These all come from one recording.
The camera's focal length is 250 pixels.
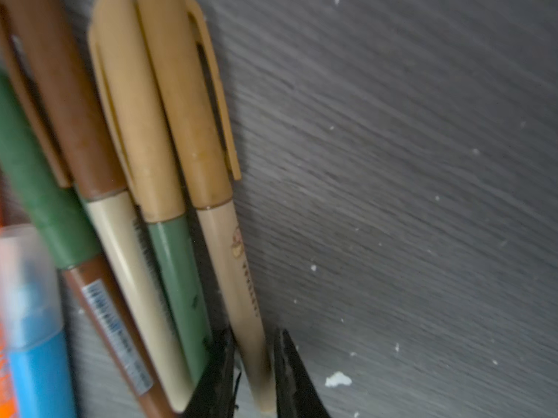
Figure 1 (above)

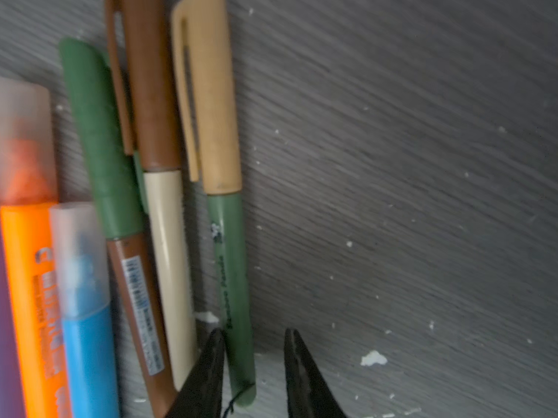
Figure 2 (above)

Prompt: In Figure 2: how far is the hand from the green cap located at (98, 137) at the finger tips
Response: The green cap located at (98, 137) is 0.085 m away.

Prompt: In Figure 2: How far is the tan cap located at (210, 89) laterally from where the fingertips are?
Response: Should be 0.013 m to the left.

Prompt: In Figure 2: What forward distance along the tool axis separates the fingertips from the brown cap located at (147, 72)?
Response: About 0.021 m, forward only.

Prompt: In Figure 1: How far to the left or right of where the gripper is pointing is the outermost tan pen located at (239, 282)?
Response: 0.005 m to the left or so.

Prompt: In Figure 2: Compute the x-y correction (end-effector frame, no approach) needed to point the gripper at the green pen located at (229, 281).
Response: 0.008 m to the left and 0.025 m up, roughly.

